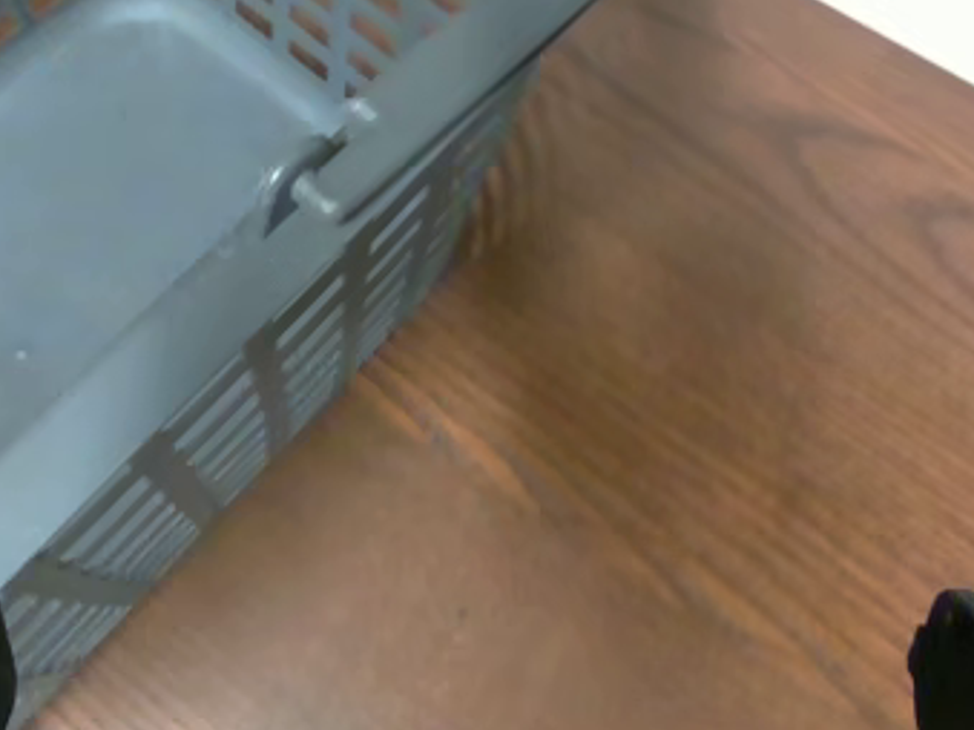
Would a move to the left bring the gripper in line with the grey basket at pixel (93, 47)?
yes
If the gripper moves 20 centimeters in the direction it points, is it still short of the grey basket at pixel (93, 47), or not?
yes
